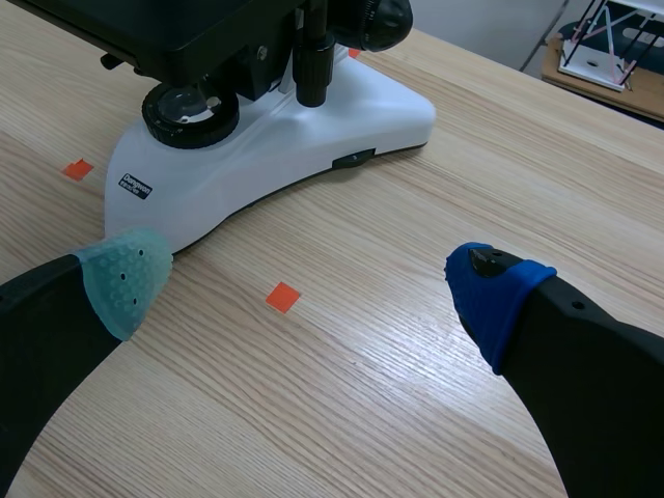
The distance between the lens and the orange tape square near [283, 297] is 0.302 m.
